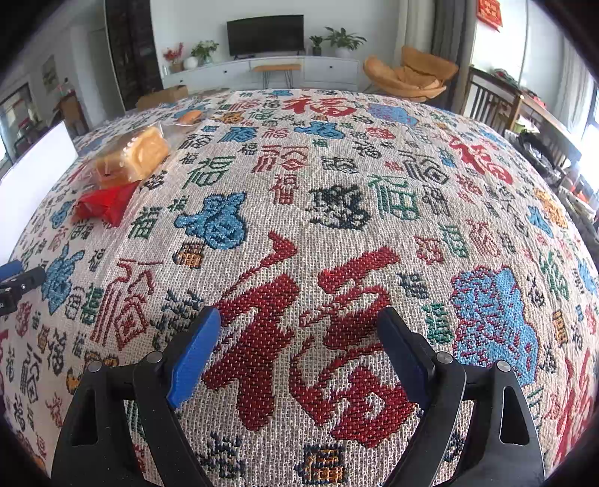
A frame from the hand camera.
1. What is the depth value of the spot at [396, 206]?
Its depth is about 16.8 centimetres.
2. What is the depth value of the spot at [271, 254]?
Its depth is about 14.2 centimetres.
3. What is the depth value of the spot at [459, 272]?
Its depth is about 13.0 centimetres.
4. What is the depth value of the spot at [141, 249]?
Its depth is about 14.5 centimetres.
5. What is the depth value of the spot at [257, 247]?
Its depth is about 14.6 centimetres.
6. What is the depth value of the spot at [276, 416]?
Its depth is about 8.5 centimetres.
